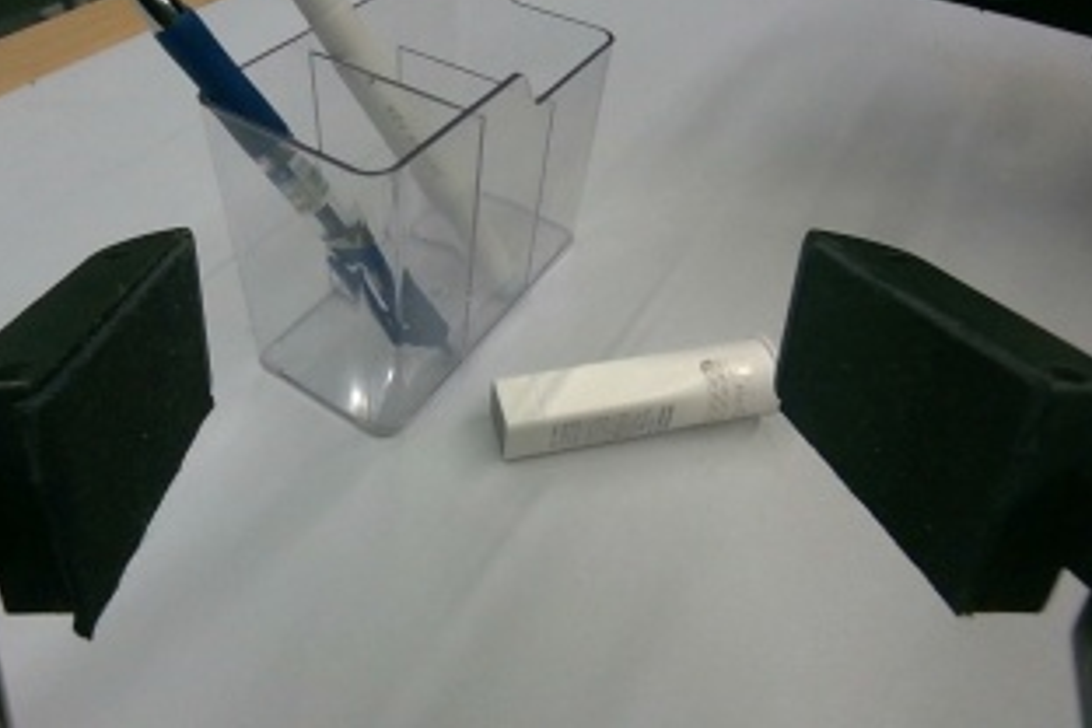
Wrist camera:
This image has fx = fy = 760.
dist the holder at [463, 194] to the blue pen at [400, 309]? Report lengths in metres. A rough figure will do. Answer in a sentence. The straight-line distance between the holder at [463, 194] and the blue pen at [400, 309] is 0.04 meters.
Looking at the holder, how wide is it? Report lengths in metres. A rough figure will do. Answer in a sentence. The holder measures 0.15 meters across.
please estimate depth for the holder
Report lengths in metres. A rough figure will do. Answer in a sentence. Measured from the camera, the holder is 0.21 meters away.
